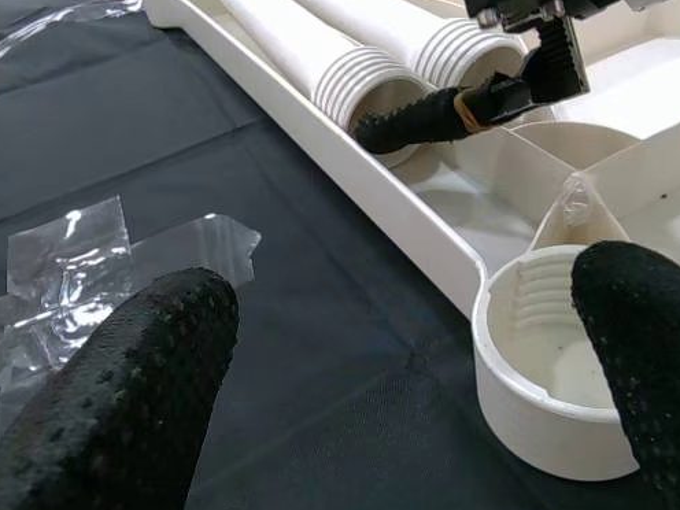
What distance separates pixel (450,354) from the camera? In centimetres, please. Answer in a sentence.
Looking through the camera, pixel (450,354) is about 20.0 cm away.
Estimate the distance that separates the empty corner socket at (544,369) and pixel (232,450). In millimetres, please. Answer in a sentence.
The distance from the empty corner socket at (544,369) to pixel (232,450) is 107 mm.
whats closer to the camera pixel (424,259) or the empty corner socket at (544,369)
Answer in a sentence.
The nearer to the camera, of pixel (424,259) and the empty corner socket at (544,369), is the empty corner socket at (544,369).
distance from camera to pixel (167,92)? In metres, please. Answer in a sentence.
Measured from the camera, pixel (167,92) is 0.419 m away.
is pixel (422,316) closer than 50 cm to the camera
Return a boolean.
True
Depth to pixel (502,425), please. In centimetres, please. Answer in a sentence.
From the lens, pixel (502,425) is about 15.9 cm away.
